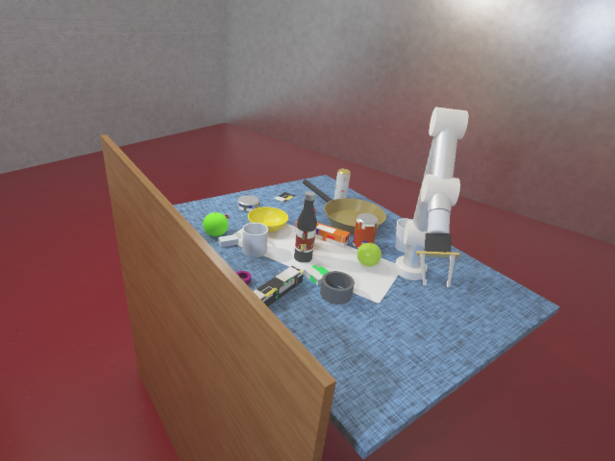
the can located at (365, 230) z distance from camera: 136cm.
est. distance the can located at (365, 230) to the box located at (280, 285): 39cm.
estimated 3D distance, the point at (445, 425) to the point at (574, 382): 80cm.
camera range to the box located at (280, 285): 113cm.
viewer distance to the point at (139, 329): 155cm.
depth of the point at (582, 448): 172cm.
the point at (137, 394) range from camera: 174cm.
